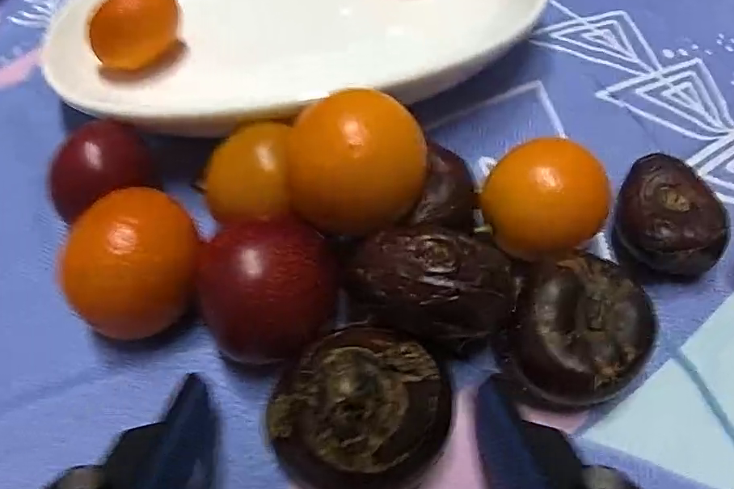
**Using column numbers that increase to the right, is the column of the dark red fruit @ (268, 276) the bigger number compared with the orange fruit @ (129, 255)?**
Yes.

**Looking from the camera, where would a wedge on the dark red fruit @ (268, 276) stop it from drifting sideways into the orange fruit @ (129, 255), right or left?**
Left.

